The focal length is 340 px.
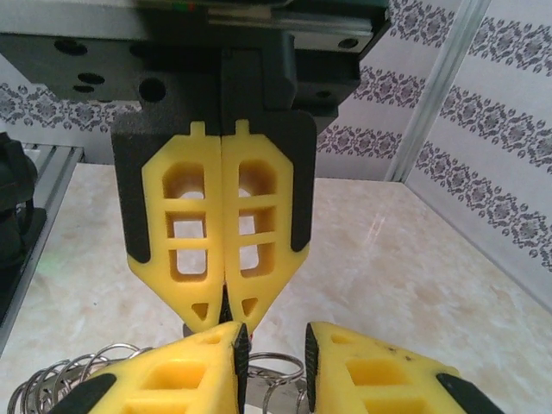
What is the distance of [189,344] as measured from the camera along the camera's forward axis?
7.6 centimetres

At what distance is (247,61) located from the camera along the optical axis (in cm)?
8.5

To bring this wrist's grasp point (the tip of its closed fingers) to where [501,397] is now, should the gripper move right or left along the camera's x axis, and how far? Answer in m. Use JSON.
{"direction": "right", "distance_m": 0.249}

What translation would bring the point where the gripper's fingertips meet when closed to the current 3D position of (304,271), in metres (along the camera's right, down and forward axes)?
(0.039, 0.050, 0.386)

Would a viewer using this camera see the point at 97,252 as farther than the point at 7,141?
Yes

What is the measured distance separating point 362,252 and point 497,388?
0.24 m

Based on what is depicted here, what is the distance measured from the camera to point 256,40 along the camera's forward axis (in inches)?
3.33

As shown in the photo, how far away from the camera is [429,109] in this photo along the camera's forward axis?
2.584ft

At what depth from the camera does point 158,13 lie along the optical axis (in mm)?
79

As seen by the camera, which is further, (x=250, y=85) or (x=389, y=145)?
(x=389, y=145)

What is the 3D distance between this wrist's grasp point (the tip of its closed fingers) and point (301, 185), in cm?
4.3

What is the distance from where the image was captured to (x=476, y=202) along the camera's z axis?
0.69 meters

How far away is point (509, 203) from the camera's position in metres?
0.62

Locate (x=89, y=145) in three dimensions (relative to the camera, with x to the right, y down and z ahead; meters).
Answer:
(-0.353, -0.123, 0.635)

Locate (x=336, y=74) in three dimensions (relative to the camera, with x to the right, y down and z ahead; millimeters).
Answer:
(20, -46, 114)

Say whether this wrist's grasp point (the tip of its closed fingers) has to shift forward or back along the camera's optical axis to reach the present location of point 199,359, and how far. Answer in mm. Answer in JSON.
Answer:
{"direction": "back", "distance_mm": 23}

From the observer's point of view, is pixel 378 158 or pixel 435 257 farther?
pixel 378 158

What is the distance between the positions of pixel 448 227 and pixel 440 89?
318mm

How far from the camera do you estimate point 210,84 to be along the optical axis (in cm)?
8.7

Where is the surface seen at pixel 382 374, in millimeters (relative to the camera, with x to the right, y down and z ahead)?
(23, 35, 72)

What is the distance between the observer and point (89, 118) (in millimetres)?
610

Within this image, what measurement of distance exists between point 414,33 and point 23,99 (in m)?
0.74

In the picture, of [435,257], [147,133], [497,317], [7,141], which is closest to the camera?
[147,133]

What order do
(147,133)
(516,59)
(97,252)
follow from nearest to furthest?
(147,133)
(97,252)
(516,59)

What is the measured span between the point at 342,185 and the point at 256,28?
2.219 feet

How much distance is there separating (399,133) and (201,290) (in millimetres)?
829

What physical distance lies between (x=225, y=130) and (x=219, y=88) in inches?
0.43
